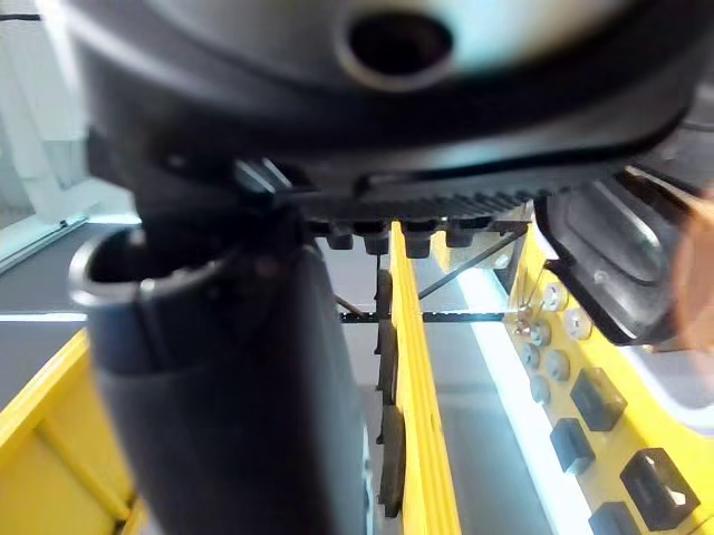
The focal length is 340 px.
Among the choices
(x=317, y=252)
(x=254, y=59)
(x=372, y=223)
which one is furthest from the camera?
(x=372, y=223)

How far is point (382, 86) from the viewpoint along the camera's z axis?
50 mm

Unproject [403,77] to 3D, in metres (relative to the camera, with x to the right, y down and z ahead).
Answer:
(0.006, -0.029, 0.050)

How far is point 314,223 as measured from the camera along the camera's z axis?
0.324 feet

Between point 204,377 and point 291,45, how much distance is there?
49mm

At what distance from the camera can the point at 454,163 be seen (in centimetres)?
6.0

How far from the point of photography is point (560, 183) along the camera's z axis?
70 millimetres

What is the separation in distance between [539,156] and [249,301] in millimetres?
56

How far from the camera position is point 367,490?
0.093 m

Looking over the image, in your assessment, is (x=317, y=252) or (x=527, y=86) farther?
(x=317, y=252)

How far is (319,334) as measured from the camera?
67 millimetres

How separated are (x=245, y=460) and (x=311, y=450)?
1.3cm

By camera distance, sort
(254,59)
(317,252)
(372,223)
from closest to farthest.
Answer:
1. (254,59)
2. (317,252)
3. (372,223)

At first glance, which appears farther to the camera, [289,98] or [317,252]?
[317,252]

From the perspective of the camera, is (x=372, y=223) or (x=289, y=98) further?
(x=372, y=223)

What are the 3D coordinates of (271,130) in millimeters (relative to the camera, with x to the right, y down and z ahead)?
(-15, -23, 53)

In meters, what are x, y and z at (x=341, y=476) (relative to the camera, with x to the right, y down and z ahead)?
(-0.005, 0.046, 0.075)

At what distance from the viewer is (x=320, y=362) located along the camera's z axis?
0.221 feet

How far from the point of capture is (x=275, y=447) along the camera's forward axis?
0.058 meters

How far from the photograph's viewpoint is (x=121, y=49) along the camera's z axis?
0.047 meters

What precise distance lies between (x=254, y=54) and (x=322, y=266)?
39 millimetres

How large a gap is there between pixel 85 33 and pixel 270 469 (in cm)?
7.3
